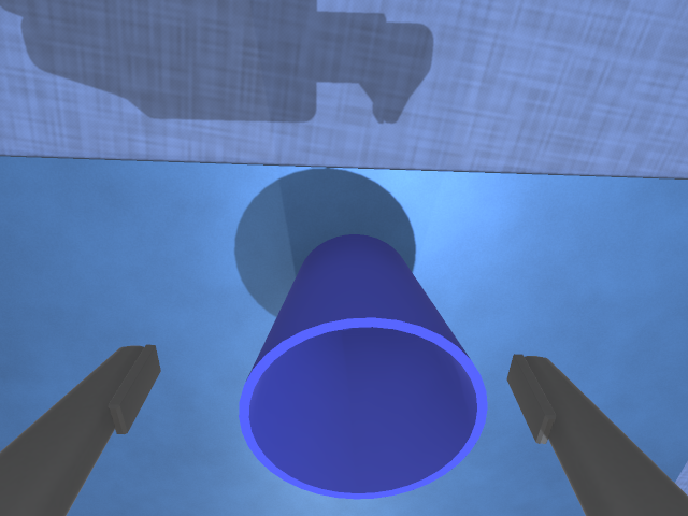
Measured from the fingertips, the cup at column 360, row 380 is 10.9 centimeters away.
From where the picture was taken, the point at column 45, row 356 is about 21.6 centimeters away.
To grasp the point at column 454, row 227, the jaws have to slide right.
The side of the gripper that the point at column 45, row 356 is on is the left.
Only counting the approach direction, the point at column 582, row 162 is forward of the fingertip plane by 11.4 centimeters.
To grasp the point at column 582, row 162, the jaws have to slide right.
The remaining forward travel before the fingers are even with the point at column 454, row 227 is 11.1 centimeters.
